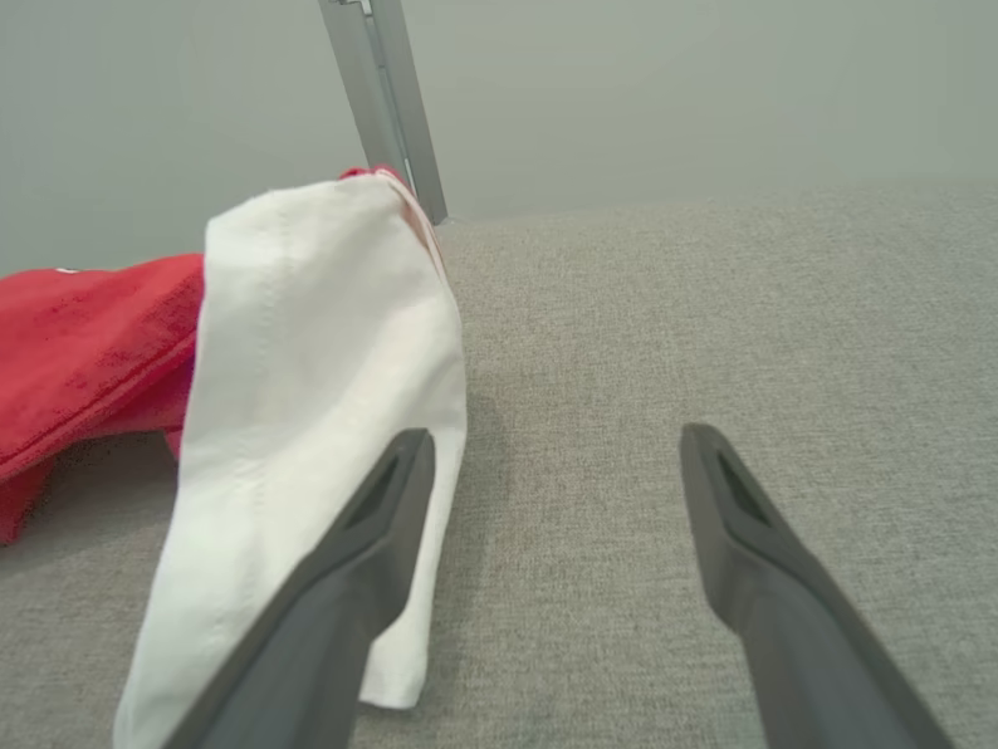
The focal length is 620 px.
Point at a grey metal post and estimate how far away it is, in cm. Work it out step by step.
Location: (372, 71)
Edges: (344, 91), (416, 73)
Span in the image = sqrt((416 - 344)**2 + (91 - 73)**2) = 74 px
Actual span ~ 7.4 cm
Depth = focal length * actual span / span in the image = 620 * 7.4 / 74 = 62.0 cm
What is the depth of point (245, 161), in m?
0.654
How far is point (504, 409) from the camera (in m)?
0.236
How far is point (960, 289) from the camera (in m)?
0.273
